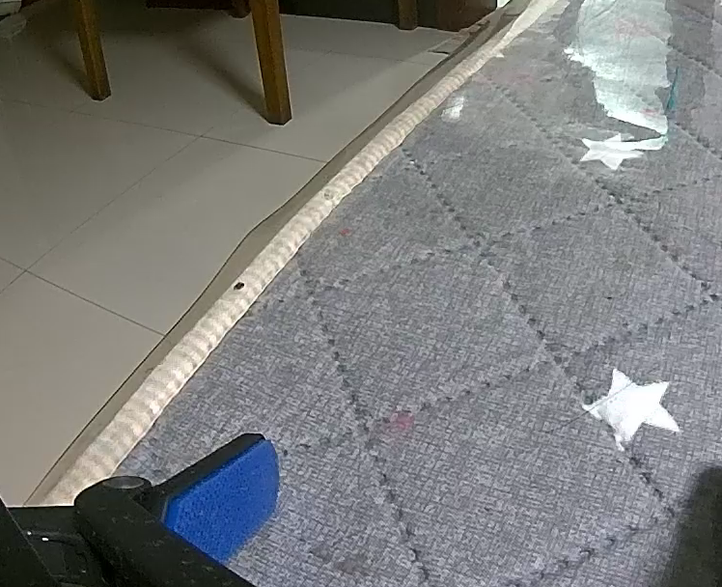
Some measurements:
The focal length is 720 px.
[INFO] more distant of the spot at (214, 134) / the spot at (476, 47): the spot at (214, 134)
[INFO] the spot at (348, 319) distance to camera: 20.9 cm
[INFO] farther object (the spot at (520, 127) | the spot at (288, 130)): the spot at (288, 130)
